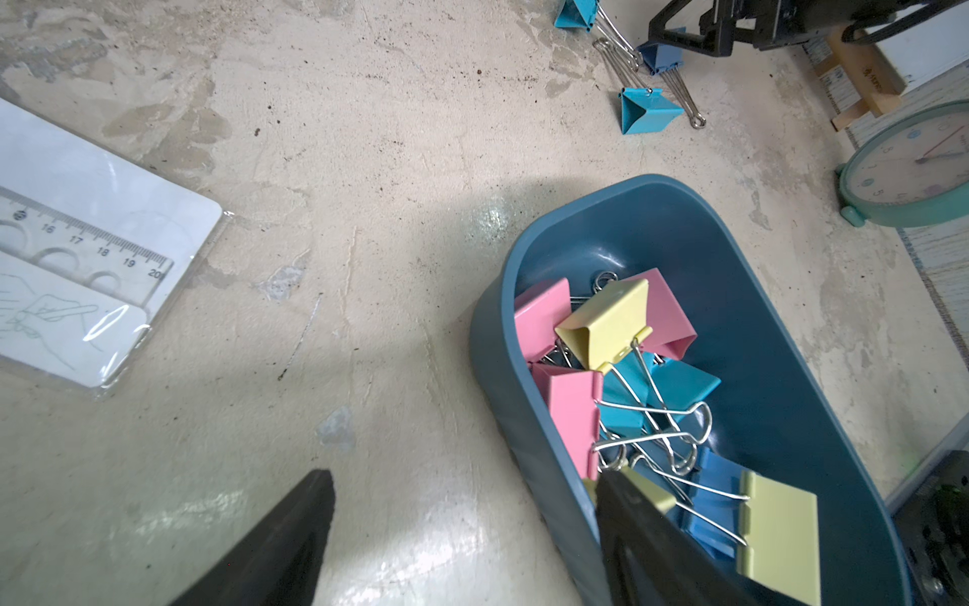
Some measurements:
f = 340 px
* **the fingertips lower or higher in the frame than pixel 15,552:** higher
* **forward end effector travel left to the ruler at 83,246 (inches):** 2.4
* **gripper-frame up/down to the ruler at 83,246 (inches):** 1.8 up
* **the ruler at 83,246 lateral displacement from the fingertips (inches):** 5.9 to the left
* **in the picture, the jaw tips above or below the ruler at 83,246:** below
